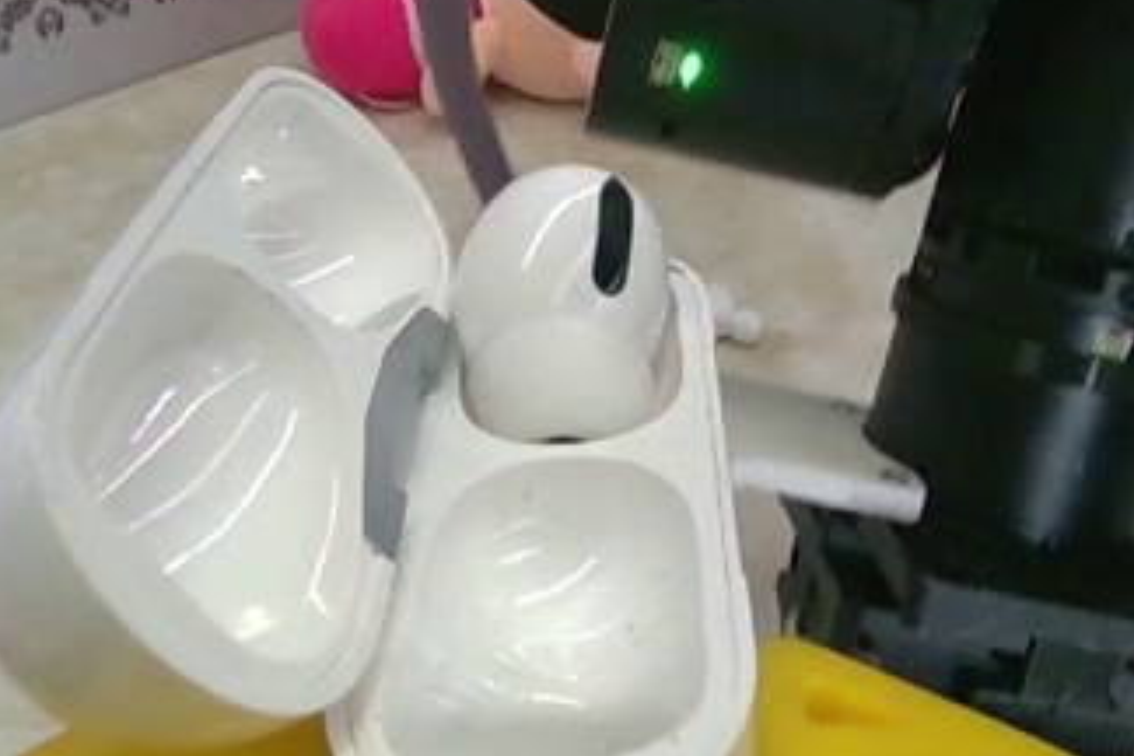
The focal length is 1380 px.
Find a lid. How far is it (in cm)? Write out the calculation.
Location: (183, 477)
Endpoints: (70, 305), (390, 560)
Apparent size = √((390 - 70)² + (560 - 305)²) = 409 px
Actual size ≈ 2.1 cm
Distance = focal length · actual size / apparent size = 1380 · 2.1 / 409 = 7.1 cm
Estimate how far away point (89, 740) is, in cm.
7.2
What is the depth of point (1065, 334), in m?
0.243
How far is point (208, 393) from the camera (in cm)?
7.5
